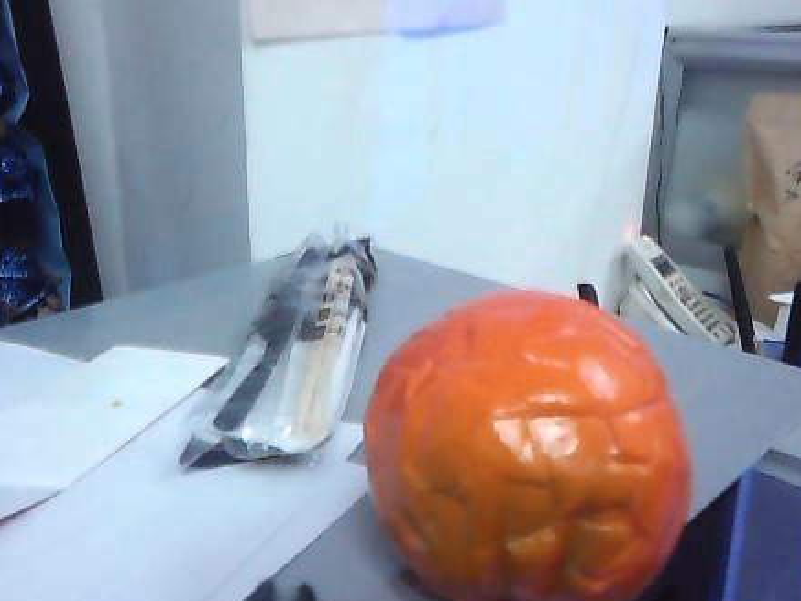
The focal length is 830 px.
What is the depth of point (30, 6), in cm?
53.8
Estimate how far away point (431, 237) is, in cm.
75.6
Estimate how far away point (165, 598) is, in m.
0.20
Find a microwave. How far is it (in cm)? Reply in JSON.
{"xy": [783, 574], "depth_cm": 27.7}
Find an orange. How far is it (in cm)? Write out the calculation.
Pixel: (528, 455)
Edge pixels: (379, 516), (676, 409)
Size in pixels = sqrt((676 - 379)^2 + (516 - 409)^2) = 316 px
Physical size ≈ 7.0 cm
Depth = focal length * physical size / size in pixels = 830 * 7.0 / 316 = 18.4 cm
